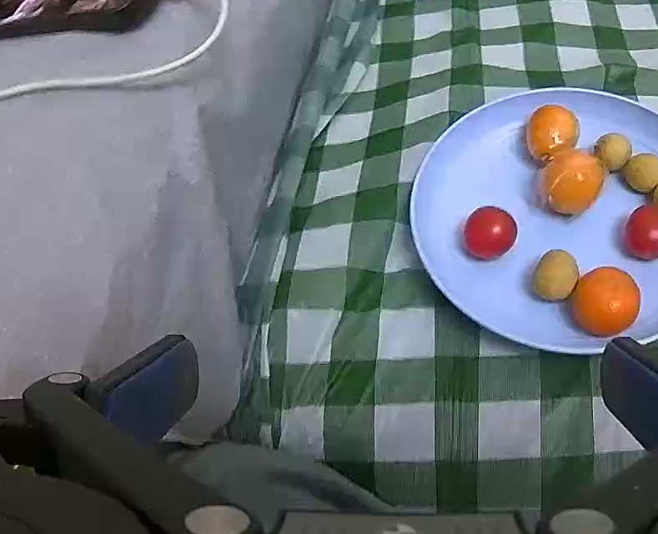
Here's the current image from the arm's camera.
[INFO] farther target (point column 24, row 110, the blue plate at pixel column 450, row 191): blue plate at pixel column 450, row 191
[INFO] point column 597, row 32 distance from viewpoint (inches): 17.4
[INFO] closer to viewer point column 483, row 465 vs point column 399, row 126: point column 483, row 465
